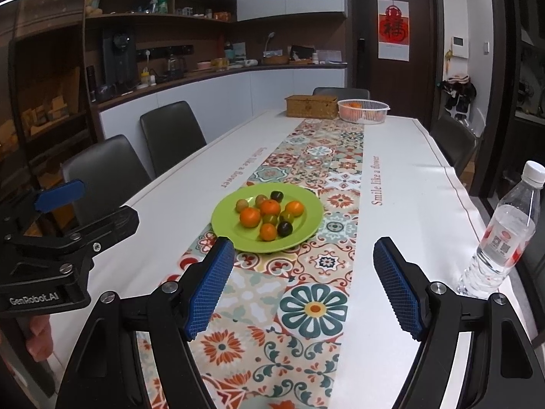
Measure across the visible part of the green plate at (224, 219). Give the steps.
True size ≈ 21.7 cm
Edges: (211, 217), (322, 217)
Apparent size = 322 - 211 = 111 px
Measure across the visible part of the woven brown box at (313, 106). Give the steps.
True size ≈ 26.0 cm
Edges: (286, 106), (337, 107)
Apparent size = √((337 - 286)² + (107 - 106)²) = 51 px
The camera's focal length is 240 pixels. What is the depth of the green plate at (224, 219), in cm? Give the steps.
Depth = focal length × true size / apparent size = 240 × 21.7 / 111 = 46.9 cm
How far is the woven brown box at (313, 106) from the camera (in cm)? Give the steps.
Depth = focal length × true size / apparent size = 240 × 26.0 / 51 = 122.4 cm
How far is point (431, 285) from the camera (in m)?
0.076
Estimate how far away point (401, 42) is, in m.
2.016
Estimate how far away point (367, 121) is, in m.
1.052
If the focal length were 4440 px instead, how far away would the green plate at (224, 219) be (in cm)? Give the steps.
Depth = focal length × true size / apparent size = 4440 × 21.7 / 111 = 868.0 cm
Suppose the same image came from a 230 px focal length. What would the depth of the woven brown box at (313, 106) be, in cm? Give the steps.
Depth = focal length × true size / apparent size = 230 × 26.0 / 51 = 117.3 cm
